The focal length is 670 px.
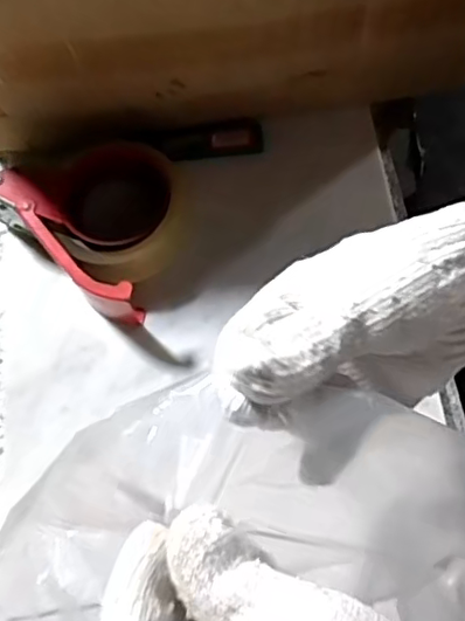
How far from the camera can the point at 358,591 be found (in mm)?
277

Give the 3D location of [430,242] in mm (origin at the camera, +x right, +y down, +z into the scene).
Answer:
(79, -27, 263)

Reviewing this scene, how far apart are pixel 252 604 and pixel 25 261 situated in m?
0.379

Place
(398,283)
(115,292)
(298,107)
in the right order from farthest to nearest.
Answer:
(298,107)
(115,292)
(398,283)

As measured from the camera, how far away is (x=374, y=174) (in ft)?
1.742

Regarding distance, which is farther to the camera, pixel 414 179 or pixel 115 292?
pixel 414 179

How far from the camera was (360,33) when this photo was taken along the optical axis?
0.433 metres

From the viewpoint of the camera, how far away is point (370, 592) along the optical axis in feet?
0.916

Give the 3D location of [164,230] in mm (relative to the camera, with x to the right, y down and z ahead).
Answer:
(-50, -60, 494)

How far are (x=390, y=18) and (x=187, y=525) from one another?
1.122 feet

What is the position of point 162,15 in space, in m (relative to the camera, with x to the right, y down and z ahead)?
(-0.043, -0.179, 0.387)

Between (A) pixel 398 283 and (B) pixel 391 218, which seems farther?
(B) pixel 391 218

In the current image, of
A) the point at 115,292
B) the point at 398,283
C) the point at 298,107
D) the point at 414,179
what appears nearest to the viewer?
the point at 398,283

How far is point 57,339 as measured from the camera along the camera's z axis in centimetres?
52.2

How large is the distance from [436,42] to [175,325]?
284mm

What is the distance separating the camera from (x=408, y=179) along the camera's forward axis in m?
0.722

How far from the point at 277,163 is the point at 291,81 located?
7.6 centimetres

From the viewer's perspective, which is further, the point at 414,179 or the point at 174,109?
the point at 414,179

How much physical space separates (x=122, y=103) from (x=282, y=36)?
0.134 meters

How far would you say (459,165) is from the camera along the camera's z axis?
0.703 m

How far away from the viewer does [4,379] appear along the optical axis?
52.2 cm

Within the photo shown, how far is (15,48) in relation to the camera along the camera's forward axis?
1.352 ft

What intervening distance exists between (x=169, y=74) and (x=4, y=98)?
0.398 ft
